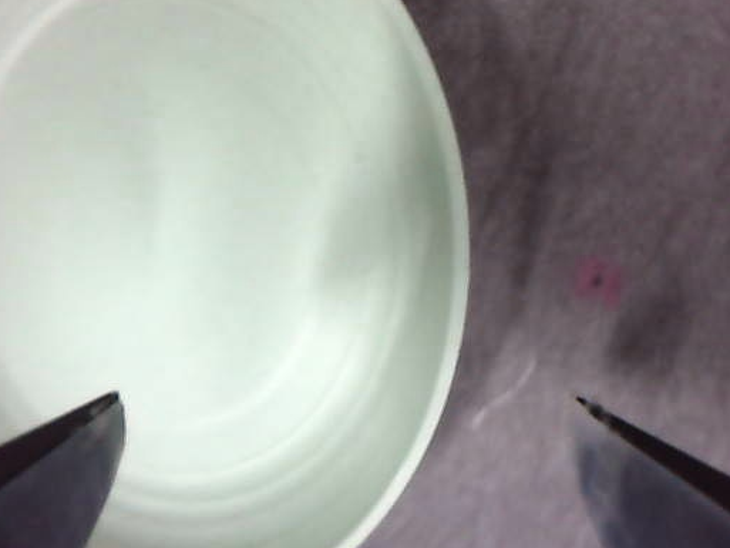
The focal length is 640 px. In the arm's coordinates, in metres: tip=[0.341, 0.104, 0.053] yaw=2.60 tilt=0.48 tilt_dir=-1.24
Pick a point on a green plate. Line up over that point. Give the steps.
Green plate: at (178, 232)
Going straight down, the gripper lands at: (410, 375)
Gap right in the image ≈ -0.073 m
Gap up in the image ≈ 0.038 m
Image right, in the arm's axes = (cos(yaw), sin(yaw)) = (cos(2.60), sin(2.60)) = (-0.857, 0.516)
Image up, in the arm's axes = (-sin(yaw), cos(yaw)) = (-0.516, -0.857)
Move = gap right × image right + gap up × image up = -0.073 × (-0.857, 0.516) + 0.038 × (-0.516, -0.857) = (0.043, -0.070) m
Goal = tip + move = (0.341, 0.104) + (0.043, -0.070) = (0.384, 0.034) m
Distance to move = √(0.043² + (-0.070)²) = 0.082 m
Lined up to begin with (within 0.02 m)? 0.082 ≥ 0.02, so no
